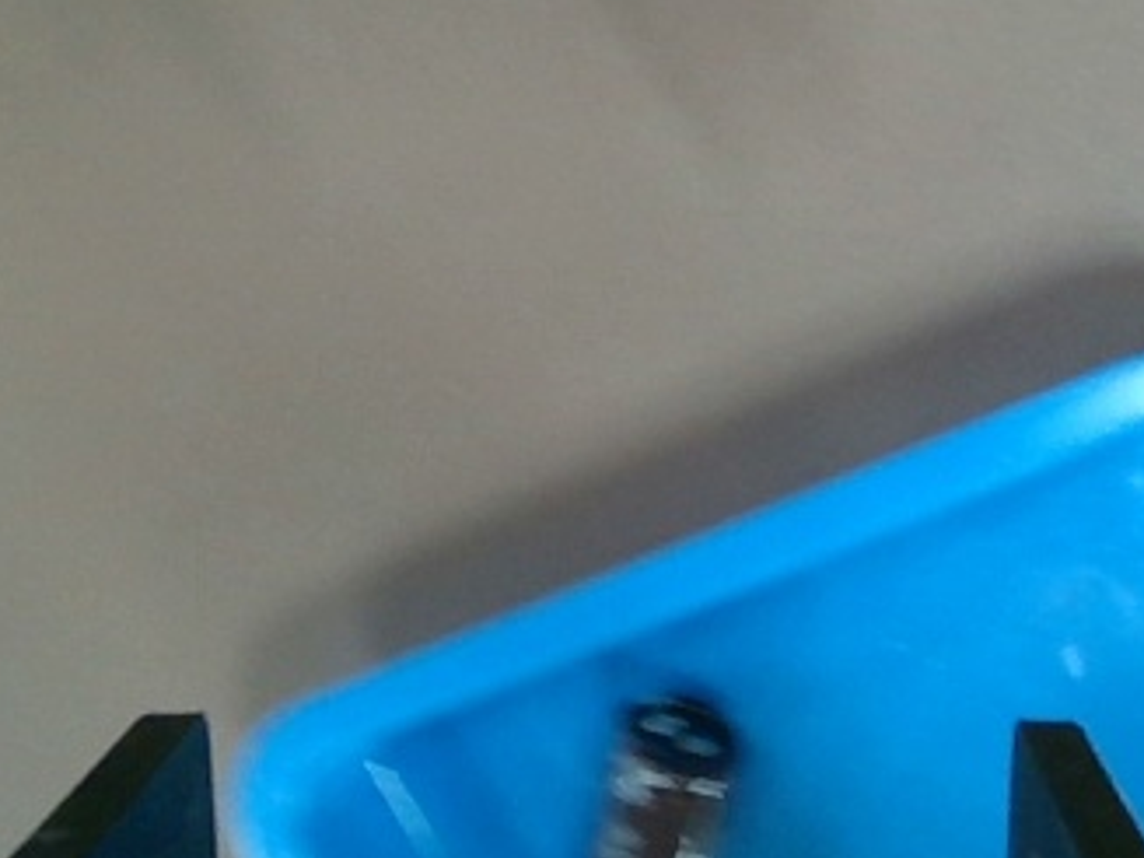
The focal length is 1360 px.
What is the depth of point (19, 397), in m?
0.33
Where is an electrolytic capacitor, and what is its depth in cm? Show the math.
Pixel: (673, 758)
Endpoints: (603, 829), (716, 853)
Size in the image = √((716 − 603)² + (853 − 829)²) = 116 px
Real size ≈ 2.6 cm
Distance from the camera = focal length × real size ÷ size in the image = 1360 × 2.6 ÷ 116 = 30.5 cm
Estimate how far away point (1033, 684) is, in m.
0.31
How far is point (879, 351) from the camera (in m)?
0.29
